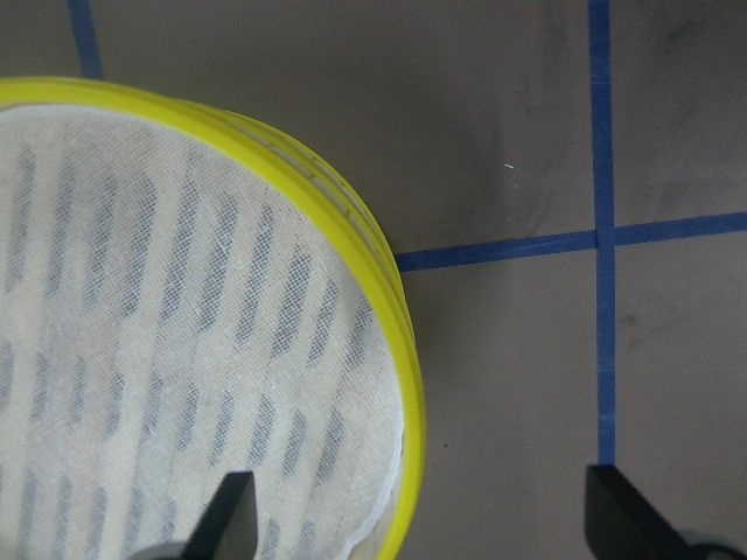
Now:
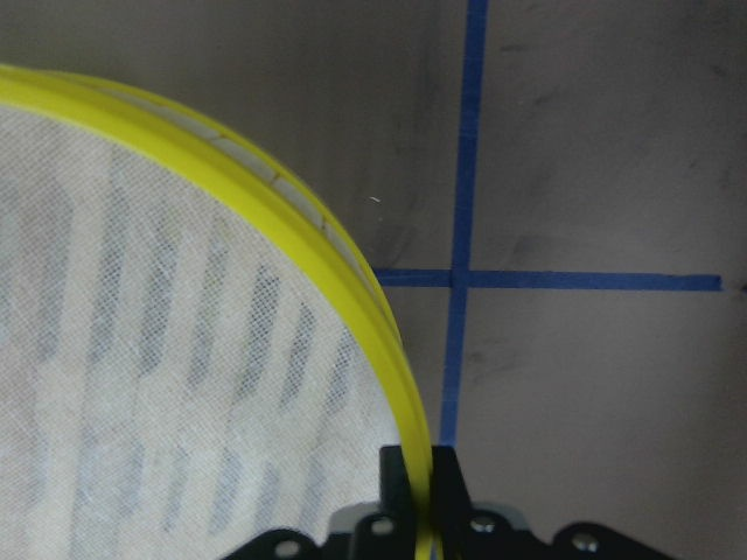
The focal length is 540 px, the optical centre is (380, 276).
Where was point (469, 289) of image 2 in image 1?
[617, 248]
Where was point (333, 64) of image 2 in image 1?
[452, 31]
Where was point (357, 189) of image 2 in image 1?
[489, 158]
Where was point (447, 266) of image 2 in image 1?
[591, 226]
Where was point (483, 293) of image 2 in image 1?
[632, 250]
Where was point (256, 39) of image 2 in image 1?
[371, 17]
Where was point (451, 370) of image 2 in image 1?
[605, 337]
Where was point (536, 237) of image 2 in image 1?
[683, 182]
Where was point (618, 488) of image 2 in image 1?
out of view
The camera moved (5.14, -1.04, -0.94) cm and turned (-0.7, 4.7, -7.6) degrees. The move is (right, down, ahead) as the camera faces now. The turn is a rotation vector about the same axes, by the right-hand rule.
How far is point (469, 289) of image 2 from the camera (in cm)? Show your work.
In image 1: (617, 248)
Lens distortion: small
Without the rotation = (617, 248) rotated by (0.7, -4.7, 7.6) degrees = (568, 270)
Disparity in x = 568 - 469 = 99 px
Pixels from centre = 568 - 380 = 188 px
Depth = (focal length * move right - pixels from centre * move ahead) / disparity = (540 * 5.14 - 188 * (-0.94)) / 99 = (2775.6 - (-176.72)) / 99 = 2952.32 / 99 = 29.8 cm
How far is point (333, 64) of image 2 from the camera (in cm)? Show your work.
In image 1: (452, 31)
Lens distortion: small
Without the rotation = (452, 31) rotated by (0.7, -4.7, 7.6) degrees = (440, 34)
Disparity in x = 440 - 333 = 107 px
Pixels from centre = 440 - 380 = 60 px
Depth = (focal length * move right - pixels from centre * move ahead) / disparity = (540 * 5.14 - 60 * (-0.94)) / 107 = (2775.6 - (-56.4)) / 107 = 2832 / 107 = 26.5 cm
